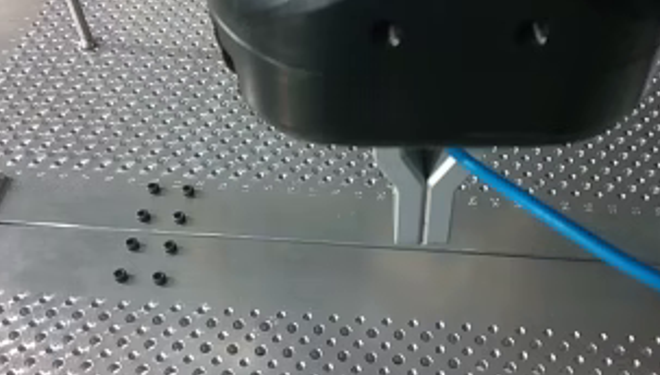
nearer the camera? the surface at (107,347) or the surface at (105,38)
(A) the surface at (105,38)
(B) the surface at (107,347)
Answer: B
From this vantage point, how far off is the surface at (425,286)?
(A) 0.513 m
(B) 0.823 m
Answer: A
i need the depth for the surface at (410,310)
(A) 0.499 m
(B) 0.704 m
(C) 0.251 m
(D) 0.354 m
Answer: A
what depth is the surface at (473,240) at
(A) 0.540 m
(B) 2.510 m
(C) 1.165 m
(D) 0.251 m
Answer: A
